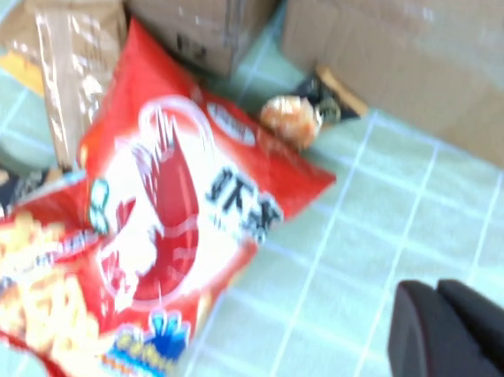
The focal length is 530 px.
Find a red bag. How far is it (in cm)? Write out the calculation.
Pixel: (187, 186)
Opposite edges: (22, 348), (230, 103)
Size in pixels = sqrt((230 - 22)^2 + (348 - 103)^2) = 321 px
Real size: about 18.4 cm
Distance from the camera = focal length * real size / size in pixels = 530 * 18.4 / 321 = 30.4 cm
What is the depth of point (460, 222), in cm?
37.4
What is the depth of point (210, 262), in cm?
30.1
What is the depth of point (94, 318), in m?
0.284
